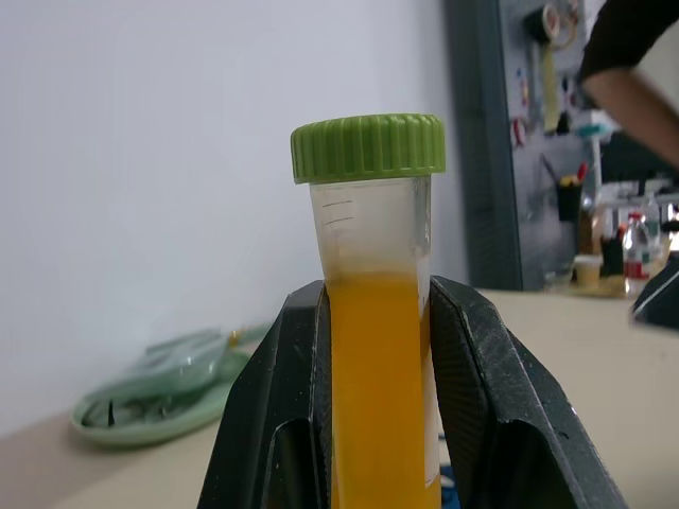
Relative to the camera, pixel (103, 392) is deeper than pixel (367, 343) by 338 millimeters.
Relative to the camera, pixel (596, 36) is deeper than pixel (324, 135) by 646 millimeters.
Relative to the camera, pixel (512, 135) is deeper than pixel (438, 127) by 1046 millimeters.
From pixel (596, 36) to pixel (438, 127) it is 853 millimeters.
